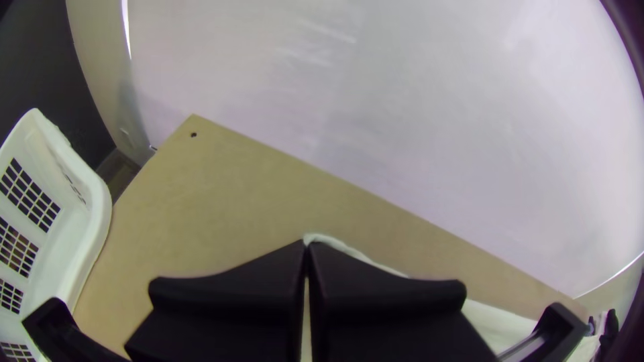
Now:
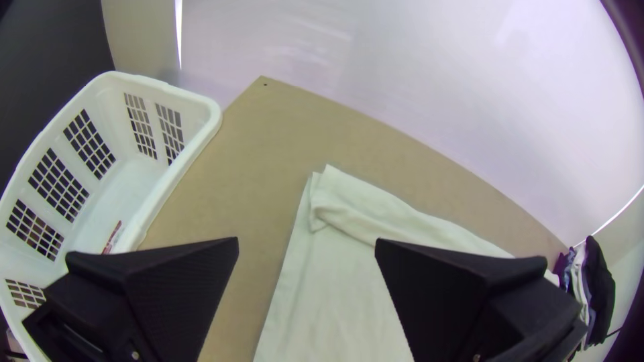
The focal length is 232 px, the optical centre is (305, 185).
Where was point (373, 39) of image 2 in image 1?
[399, 47]
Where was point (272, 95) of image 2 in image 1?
[199, 161]
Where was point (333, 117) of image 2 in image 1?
[308, 213]
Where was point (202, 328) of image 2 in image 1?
on the gripper
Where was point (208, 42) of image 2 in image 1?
[155, 52]
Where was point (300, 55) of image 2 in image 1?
[271, 72]
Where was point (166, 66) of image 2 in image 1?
[124, 80]
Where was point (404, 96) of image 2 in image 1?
[440, 149]
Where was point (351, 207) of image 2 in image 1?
out of view
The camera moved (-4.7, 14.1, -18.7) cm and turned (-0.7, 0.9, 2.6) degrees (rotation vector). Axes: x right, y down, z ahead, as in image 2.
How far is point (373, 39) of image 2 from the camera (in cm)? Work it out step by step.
Match in image 1: (399, 47)
Lens distortion: too large to triangulate
Estimated depth ~ 39.2 cm
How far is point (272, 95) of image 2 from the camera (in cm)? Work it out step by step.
Match in image 1: (199, 161)
Lens distortion: too large to triangulate
Estimated depth ~ 39.4 cm
